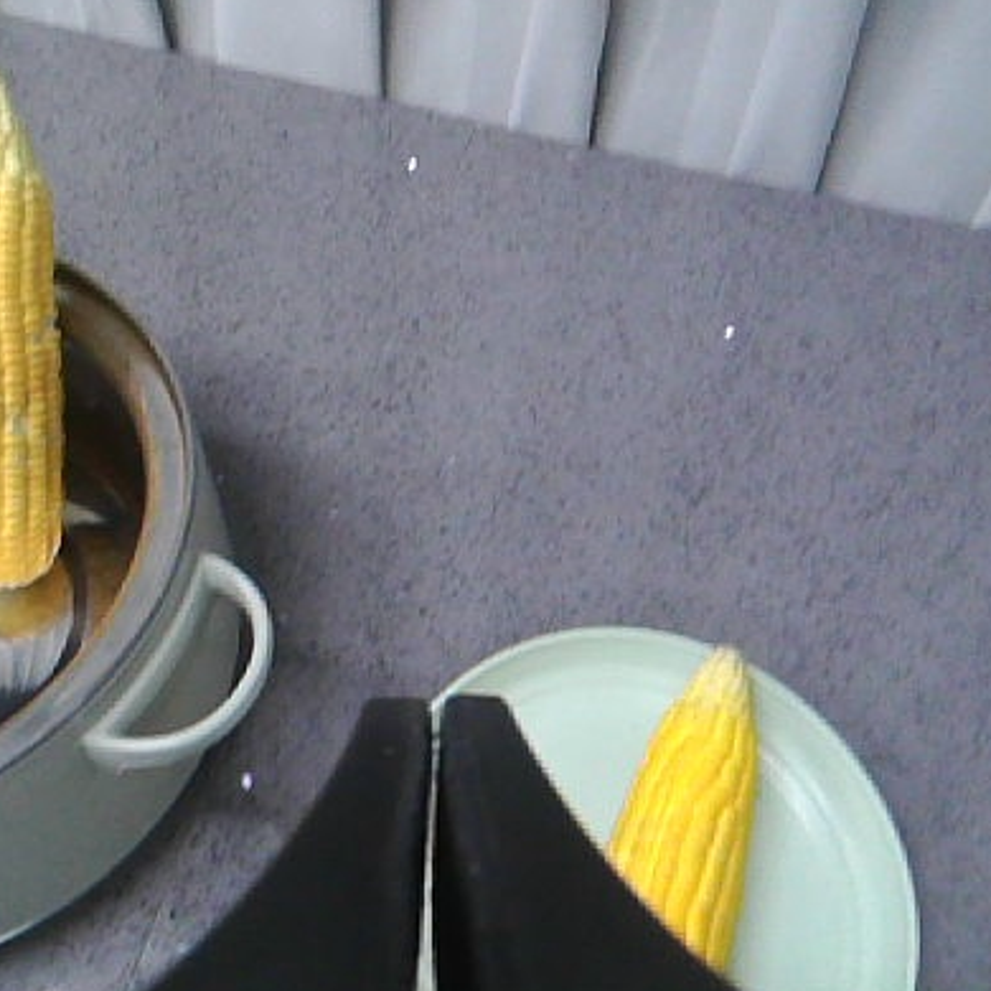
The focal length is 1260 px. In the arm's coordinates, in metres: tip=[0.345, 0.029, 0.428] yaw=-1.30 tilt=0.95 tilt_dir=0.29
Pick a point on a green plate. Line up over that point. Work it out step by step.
Green plate: at (827, 954)
Spot straight below the gripper: below the picture
Gap right in the picture ~ 0.137 m
Gap up in the picture ~ 0.060 m
Picture right, in the arm's axes = (cos(yaw), sin(yaw)) = (cos(-1.30), sin(-1.30)) = (0.267, -0.964)
Picture up, in the arm's axes = (-sin(yaw), cos(yaw)) = (0.964, 0.267)
Move = gap right * picture right + gap up * picture up = 0.137 * (0.267, -0.964) + 0.060 * (0.964, 0.267) = (0.094, -0.116) m
Goal = tip + move = (0.345, 0.029) + (0.094, -0.116) = (0.439, -0.087) m
Length of the move = sqrt(0.094**2 + (-0.116)**2) = 0.149 m
Lined up before the move (within 0.02 m)? 0.149 >= 0.02, so no
